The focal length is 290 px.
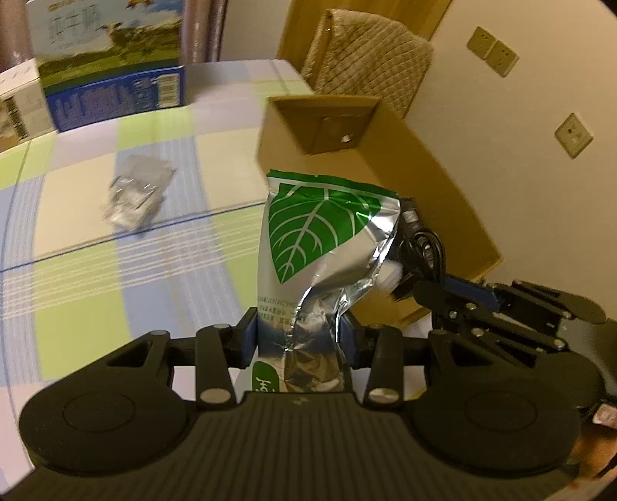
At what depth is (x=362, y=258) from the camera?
0.436 ft

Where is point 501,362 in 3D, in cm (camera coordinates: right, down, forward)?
(6.0, 3.5, 6.5)

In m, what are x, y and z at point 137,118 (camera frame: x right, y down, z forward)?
(-0.309, -0.238, 0.443)

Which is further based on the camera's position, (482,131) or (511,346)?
(482,131)

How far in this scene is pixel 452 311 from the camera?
0.164 metres

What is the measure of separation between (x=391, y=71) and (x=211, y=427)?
94.1 centimetres

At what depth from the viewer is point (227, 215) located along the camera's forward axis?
0.400m

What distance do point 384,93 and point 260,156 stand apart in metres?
0.607

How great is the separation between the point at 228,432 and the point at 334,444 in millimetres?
21

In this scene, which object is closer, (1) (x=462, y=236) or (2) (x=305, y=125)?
(1) (x=462, y=236)

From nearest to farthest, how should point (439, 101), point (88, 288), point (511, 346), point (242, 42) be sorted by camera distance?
point (511, 346)
point (88, 288)
point (439, 101)
point (242, 42)

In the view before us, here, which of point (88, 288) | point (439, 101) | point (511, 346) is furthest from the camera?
point (439, 101)

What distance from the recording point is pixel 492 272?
758mm

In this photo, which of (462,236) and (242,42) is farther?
(242,42)

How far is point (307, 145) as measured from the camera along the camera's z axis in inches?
18.64

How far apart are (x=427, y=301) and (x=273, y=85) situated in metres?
0.594

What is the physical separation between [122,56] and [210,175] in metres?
0.276

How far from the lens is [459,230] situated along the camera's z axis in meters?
0.377

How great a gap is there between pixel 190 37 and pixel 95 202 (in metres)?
1.235

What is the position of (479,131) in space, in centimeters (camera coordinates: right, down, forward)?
(52.9, -33.7, 68.7)

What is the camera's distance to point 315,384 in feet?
0.403

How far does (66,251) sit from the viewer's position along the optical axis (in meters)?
0.302

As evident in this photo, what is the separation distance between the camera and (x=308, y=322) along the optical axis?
0.411ft
